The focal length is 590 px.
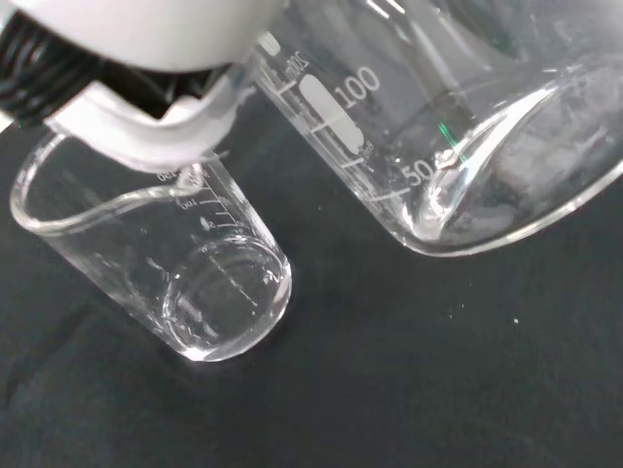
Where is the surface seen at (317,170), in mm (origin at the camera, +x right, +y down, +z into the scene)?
(2, -34, 310)

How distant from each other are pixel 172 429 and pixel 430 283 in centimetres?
12.0

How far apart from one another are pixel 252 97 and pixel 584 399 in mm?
262

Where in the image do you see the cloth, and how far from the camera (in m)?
[438, 391], 0.212 m

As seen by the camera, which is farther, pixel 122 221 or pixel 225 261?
pixel 225 261

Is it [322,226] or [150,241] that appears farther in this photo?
[322,226]

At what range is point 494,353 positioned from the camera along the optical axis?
213 millimetres

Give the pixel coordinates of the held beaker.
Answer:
(458,128)

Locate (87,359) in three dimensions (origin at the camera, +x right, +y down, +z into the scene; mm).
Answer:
(-107, 59, 283)

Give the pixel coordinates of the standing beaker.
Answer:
[176, 283]

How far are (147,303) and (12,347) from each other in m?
0.13

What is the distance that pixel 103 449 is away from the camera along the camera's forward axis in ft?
0.81

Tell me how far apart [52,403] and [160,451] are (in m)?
0.07

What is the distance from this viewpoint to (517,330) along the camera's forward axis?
0.22 meters

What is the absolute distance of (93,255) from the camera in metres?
0.20

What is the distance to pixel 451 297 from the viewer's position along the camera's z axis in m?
0.23

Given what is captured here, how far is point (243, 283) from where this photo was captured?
24.2cm

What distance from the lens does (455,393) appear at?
0.21 metres

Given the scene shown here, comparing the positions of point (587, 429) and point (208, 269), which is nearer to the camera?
point (587, 429)

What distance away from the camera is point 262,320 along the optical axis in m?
0.25
